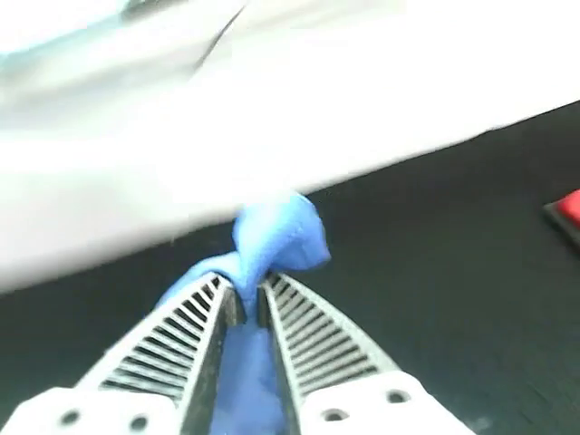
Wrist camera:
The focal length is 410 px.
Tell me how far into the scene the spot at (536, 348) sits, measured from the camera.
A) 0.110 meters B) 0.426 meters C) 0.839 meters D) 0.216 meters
B) 0.426 meters
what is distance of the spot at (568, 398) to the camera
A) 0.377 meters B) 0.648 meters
A) 0.377 meters
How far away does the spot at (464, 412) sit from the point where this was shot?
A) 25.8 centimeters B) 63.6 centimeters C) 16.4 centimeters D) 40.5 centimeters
D) 40.5 centimeters
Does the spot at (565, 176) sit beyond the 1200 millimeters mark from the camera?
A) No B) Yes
A) No
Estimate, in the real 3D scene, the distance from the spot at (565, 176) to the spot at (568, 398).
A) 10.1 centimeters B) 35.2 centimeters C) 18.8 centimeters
B) 35.2 centimeters
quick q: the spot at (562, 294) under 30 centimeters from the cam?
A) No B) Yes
A) No
